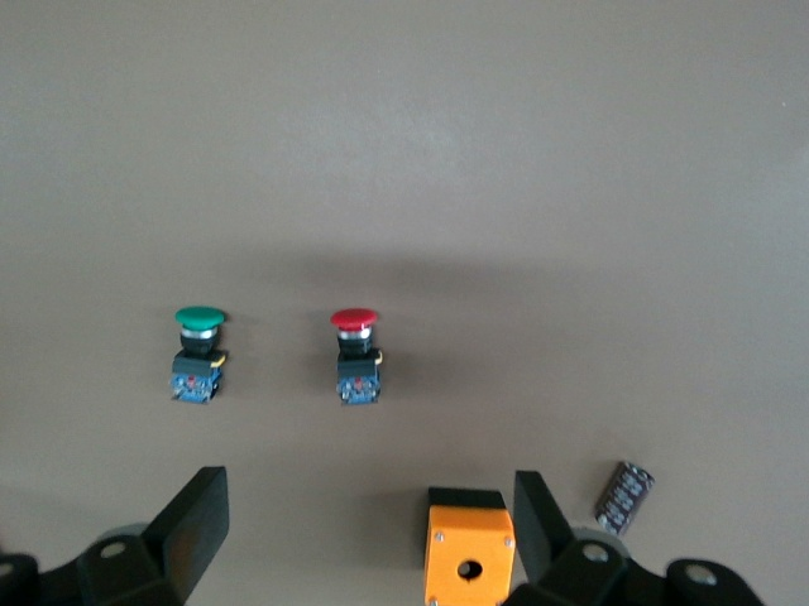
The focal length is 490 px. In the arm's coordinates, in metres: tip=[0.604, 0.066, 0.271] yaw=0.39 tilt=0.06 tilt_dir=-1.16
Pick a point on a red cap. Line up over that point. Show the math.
Red cap: pixel (352, 321)
Where the gripper would land: (391, 319)
Error right in the picture ≈ -0.032 m
Error up in the picture ≈ 0.004 m
Picture right, in the arm's axes = (cos(yaw), sin(yaw)) = (cos(0.39), sin(0.39)) = (0.925, 0.380)
Picture up, in the arm's axes = (-sin(yaw), cos(yaw)) = (-0.380, 0.925)
Move = error right × picture right + error up × picture up = -0.032 × (0.925, 0.380) + 0.004 × (-0.380, 0.925) = (-0.031, -0.008) m
New position = tip + move = (0.604, 0.066) + (-0.031, -0.008) = (0.573, 0.058) m
Length of the move = √((-0.031)² + (-0.008)²) = 0.032 m
Lined up already (within 0.02 m)? 0.032 ≥ 0.02, so no
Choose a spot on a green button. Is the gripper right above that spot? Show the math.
Green button: pixel (195, 318)
Where the gripper would land: (391, 319)
Error right in the picture ≈ -0.161 m
Error up in the picture ≈ 0.009 m
Picture right, in the arm's axes = (cos(yaw), sin(yaw)) = (cos(0.39), sin(0.39)) = (0.925, 0.380)
Picture up, in the arm's axes = (-sin(yaw), cos(yaw)) = (-0.380, 0.925)
Move = error right × picture right + error up × picture up = -0.161 × (0.925, 0.380) + 0.009 × (-0.380, 0.925) = (-0.152, -0.053) m
New position = tip + move = (0.604, 0.066) + (-0.152, -0.053) = (0.452, 0.013) m
Length of the move = √((-0.152)² + (-0.053)²) = 0.161 m
Lined up (within 0.02 m)? 0.161 ≥ 0.02, so no
